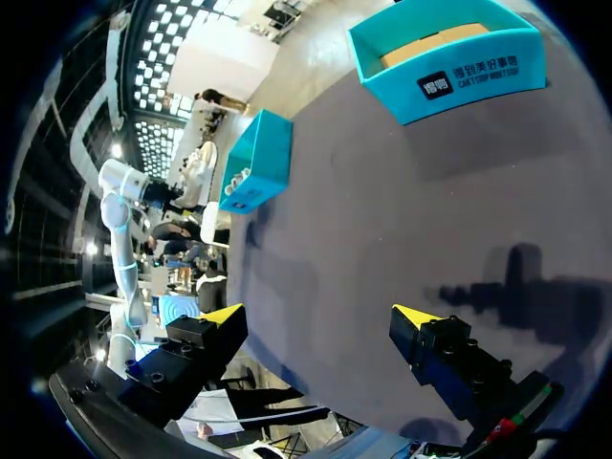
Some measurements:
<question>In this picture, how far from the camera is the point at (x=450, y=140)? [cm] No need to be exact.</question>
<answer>27 cm.</answer>
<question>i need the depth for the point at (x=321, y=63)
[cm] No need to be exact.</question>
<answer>Approximately 219 cm.</answer>
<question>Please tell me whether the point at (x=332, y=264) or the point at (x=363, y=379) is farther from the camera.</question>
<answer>The farther one is the point at (x=332, y=264).</answer>
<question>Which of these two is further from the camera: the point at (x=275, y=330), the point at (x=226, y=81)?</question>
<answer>The point at (x=226, y=81), by depth.</answer>
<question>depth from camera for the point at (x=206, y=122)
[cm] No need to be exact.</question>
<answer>Depth: 615 cm.</answer>
